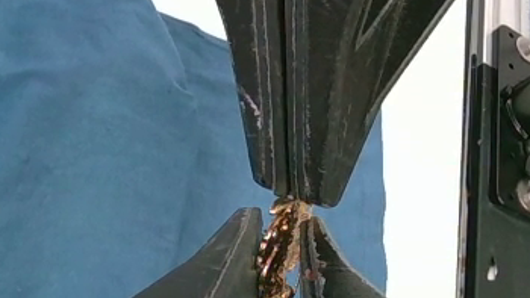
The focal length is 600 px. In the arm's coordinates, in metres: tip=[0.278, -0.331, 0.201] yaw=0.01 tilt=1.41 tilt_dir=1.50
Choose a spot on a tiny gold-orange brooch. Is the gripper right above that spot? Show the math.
Tiny gold-orange brooch: at (279, 251)
Spot straight below the gripper: (278, 228)
Offset right in the image ≈ -0.004 m
Offset up in the image ≈ -0.010 m
Image right, in the arm's axes = (cos(yaw), sin(yaw)) = (cos(0.01), sin(0.01)) = (1.000, 0.010)
Image up, in the arm's axes = (-sin(yaw), cos(yaw)) = (-0.010, 1.000)
Move = offset right · image right + offset up · image up = -0.004 · (1.000, 0.010) + (-0.010) · (-0.010, 1.000) = (-0.004, -0.010) m
Goal = tip + move = (0.278, -0.331) + (-0.004, -0.010) = (0.274, -0.341) m
Distance to move = √((-0.004)² + (-0.010)²) = 0.011 m
Lined up (within 0.02 m)? 0.011 < 0.02, so yes
